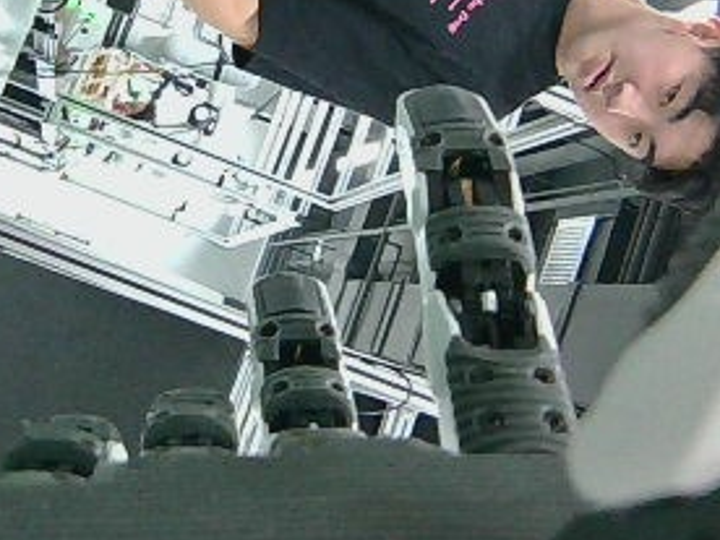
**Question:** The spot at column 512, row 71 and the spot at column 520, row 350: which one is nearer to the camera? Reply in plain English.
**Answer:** It looks like the spot at column 520, row 350 is nearer.

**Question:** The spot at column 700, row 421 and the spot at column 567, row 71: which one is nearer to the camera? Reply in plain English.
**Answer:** It looks like the spot at column 700, row 421 is nearer.

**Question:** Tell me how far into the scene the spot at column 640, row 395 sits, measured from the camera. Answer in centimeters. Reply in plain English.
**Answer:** It's roughly 8.1 cm from the lens.

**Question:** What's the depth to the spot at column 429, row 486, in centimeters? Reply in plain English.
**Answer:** Close to 9.6 cm.

